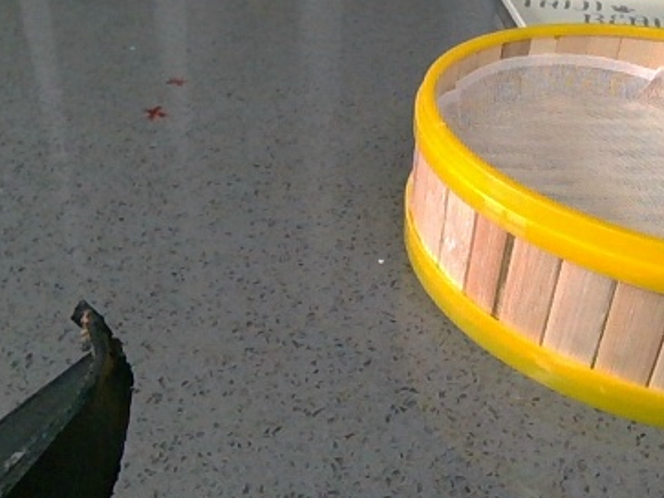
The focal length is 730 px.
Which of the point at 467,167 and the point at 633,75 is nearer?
the point at 467,167

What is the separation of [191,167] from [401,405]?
0.185 m

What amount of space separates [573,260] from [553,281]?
12 mm

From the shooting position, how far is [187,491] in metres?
0.216

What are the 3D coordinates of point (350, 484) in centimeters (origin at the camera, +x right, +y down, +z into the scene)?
(0.6, 6.9, 21.9)

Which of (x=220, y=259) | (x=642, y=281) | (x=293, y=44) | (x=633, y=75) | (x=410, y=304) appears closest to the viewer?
(x=642, y=281)

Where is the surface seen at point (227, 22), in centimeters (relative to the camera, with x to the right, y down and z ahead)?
(-8.1, -17.6, 56.5)

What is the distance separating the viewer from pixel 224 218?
33.5cm

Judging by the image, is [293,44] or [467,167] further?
[293,44]

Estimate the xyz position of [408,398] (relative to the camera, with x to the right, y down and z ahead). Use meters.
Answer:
(0.026, 0.050, 0.247)

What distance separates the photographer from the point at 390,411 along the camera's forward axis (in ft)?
0.795

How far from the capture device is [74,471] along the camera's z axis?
0.084 m

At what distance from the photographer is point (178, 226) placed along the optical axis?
329mm

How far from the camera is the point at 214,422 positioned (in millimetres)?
237

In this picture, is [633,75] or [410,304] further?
[633,75]

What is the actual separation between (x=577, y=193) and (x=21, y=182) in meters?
0.260

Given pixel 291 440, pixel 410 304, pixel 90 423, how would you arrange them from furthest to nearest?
pixel 410 304, pixel 291 440, pixel 90 423

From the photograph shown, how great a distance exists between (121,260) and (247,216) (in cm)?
6.0

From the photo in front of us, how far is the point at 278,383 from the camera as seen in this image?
25.2 cm

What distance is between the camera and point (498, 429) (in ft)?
0.776

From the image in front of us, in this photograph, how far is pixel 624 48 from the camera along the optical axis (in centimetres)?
37.7

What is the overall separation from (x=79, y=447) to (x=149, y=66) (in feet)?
1.427
